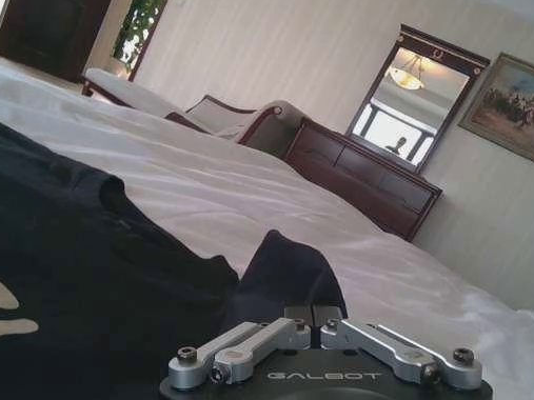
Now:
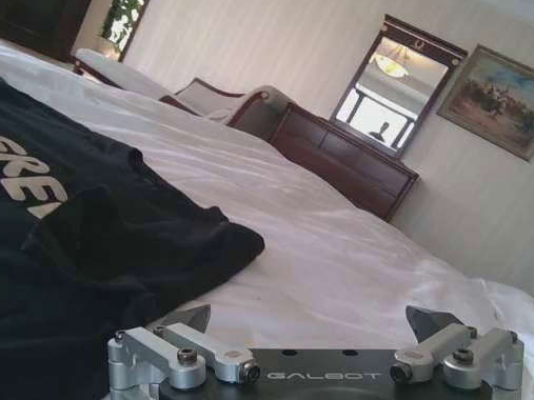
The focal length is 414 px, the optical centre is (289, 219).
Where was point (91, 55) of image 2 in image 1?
[100, 74]
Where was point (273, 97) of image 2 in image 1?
[286, 112]
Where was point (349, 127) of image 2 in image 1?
[366, 142]
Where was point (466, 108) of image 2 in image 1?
[489, 119]
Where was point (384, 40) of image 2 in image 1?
[401, 51]
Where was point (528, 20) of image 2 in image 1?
out of view
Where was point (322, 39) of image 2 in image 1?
[336, 52]
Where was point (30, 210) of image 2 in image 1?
out of view
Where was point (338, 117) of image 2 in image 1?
[354, 132]
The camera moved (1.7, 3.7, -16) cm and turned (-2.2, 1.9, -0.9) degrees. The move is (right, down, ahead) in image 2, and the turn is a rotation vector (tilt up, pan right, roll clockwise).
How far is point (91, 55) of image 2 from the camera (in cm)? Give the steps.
Match in image 1: (100, 74)
Lens distortion: small
With the camera's turn undone = (100, 74) rotated by (2.2, -1.9, 0.9) degrees = (83, 50)
Parallax in x = 83 − 91 = -8 px, too small to triangulate
Depth by eye ≈ 354.7 cm
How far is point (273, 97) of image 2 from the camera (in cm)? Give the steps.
Match in image 1: (286, 112)
Lens distortion: small
With the camera's turn undone = (286, 112) rotated by (2.2, -1.9, 0.9) degrees = (274, 95)
Parallax in y = 95 − 97 = -2 px, too small to triangulate
Depth by eye ≈ 309.3 cm
